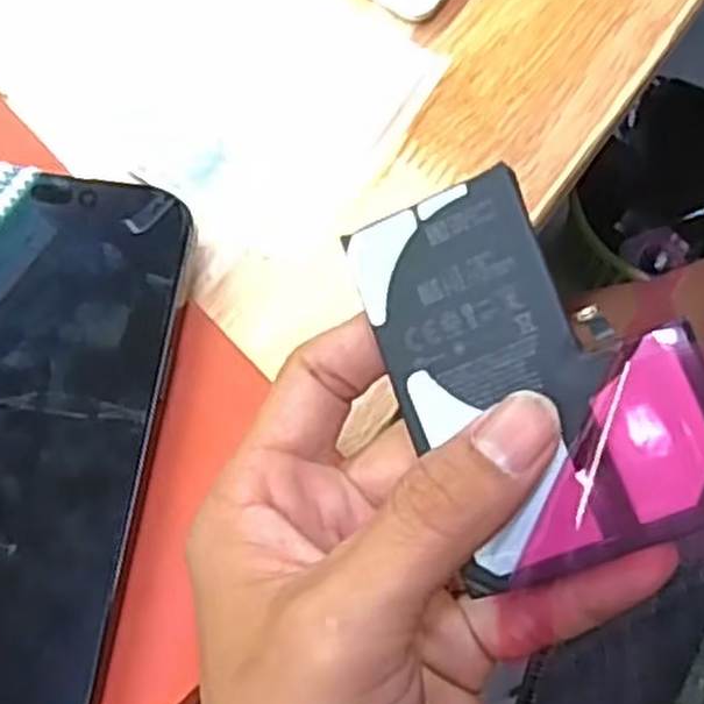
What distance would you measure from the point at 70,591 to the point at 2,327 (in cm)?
7.9

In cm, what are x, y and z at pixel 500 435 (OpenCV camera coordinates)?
(3.1, 1.7, 19.0)

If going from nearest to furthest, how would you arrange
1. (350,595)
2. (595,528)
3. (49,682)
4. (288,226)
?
1. (350,595)
2. (595,528)
3. (49,682)
4. (288,226)

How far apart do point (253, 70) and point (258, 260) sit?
68 millimetres

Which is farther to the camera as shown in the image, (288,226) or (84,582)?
(288,226)

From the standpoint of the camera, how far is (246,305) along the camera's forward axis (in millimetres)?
300

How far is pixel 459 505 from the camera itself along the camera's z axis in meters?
0.18

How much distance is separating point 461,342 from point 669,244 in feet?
2.71

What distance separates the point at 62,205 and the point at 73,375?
5.3cm

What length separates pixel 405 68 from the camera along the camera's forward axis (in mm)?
315

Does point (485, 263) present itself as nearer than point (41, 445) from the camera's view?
Yes

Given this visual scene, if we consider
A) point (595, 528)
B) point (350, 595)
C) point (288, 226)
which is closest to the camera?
point (350, 595)

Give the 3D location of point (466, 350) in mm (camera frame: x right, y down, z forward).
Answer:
(26, 0, 211)

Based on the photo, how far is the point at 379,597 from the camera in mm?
174

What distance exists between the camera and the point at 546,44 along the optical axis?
1.044 feet

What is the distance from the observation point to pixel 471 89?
1.028ft

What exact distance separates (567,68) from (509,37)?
0.074 feet

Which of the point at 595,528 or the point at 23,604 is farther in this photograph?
the point at 23,604

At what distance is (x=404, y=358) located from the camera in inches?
8.54

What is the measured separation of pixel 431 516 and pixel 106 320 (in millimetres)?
135

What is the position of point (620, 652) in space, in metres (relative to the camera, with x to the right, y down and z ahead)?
(0.128, 0.143, 0.434)

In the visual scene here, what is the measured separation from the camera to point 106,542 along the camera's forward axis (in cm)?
26.0

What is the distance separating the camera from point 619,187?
33.90 inches
